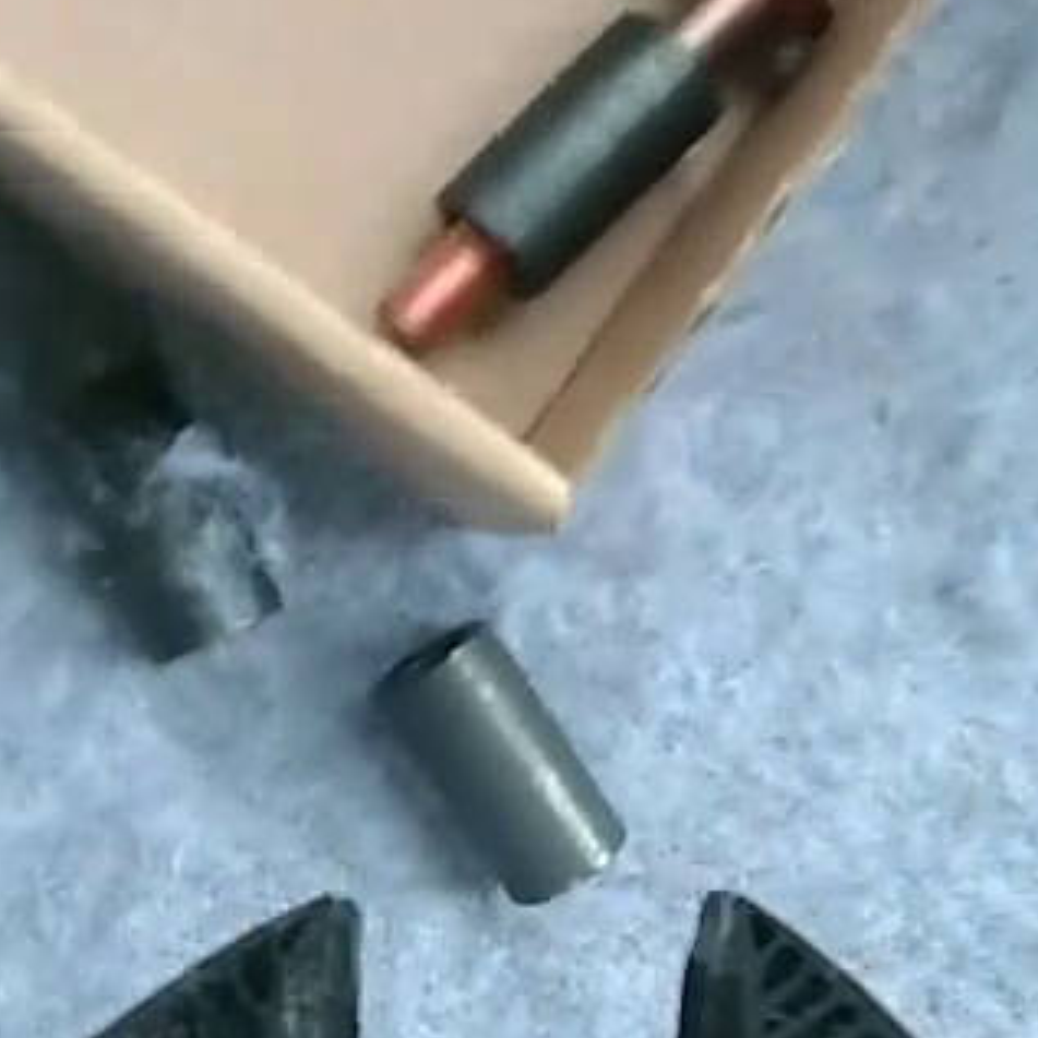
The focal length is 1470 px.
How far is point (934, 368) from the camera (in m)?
0.207
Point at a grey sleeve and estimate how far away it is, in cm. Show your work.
Pixel: (499, 761)
Edges: (418, 649), (581, 878)
Size in the image = sqrt((581 - 418)^2 + (878 - 649)^2) = 281 px
Actual size: about 3.6 cm
Distance from the camera = focal length * actual size / size in the image = 1470 * 3.6 / 281 = 18.8 cm
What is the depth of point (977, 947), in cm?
21.5
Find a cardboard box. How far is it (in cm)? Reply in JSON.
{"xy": [86, 178], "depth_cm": 13.6}
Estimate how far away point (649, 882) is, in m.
0.205
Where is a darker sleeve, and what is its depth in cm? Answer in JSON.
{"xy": [178, 561], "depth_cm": 17.5}
